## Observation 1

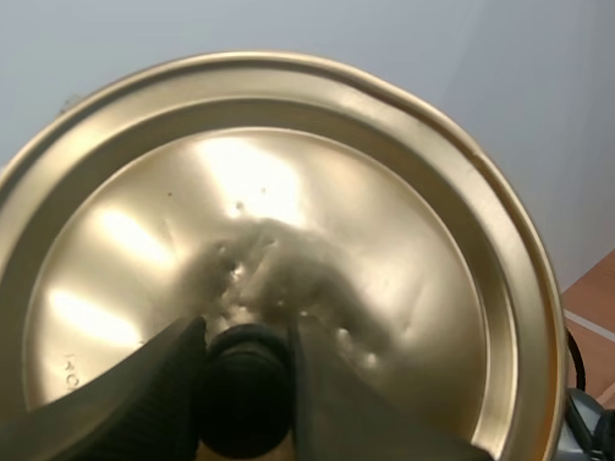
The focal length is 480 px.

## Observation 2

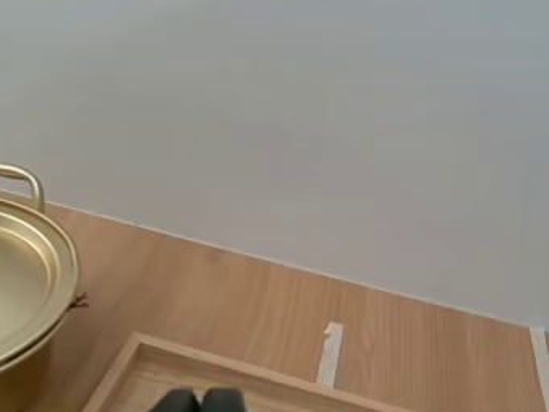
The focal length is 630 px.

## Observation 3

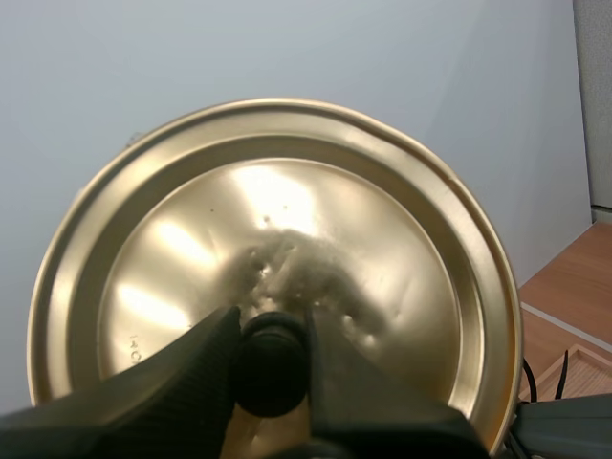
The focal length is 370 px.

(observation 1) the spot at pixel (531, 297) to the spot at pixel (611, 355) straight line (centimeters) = 60.3
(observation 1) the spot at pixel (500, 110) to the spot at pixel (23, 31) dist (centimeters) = 49.1
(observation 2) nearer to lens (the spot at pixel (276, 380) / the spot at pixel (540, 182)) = spot at pixel (276, 380)
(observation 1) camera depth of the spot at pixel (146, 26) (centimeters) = 35.9
